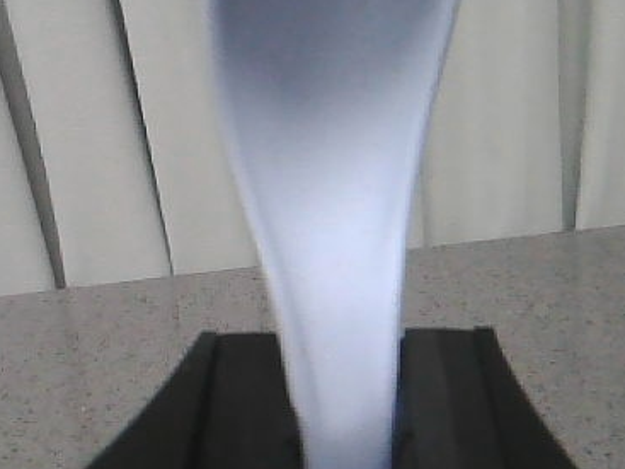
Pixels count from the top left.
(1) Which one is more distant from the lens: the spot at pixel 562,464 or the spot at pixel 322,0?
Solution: spot at pixel 322,0
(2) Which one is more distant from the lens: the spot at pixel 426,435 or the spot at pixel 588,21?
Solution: spot at pixel 588,21
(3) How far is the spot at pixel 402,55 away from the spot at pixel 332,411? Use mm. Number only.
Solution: 46
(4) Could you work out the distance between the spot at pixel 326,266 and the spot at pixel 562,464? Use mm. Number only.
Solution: 37
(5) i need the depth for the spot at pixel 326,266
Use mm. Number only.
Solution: 107
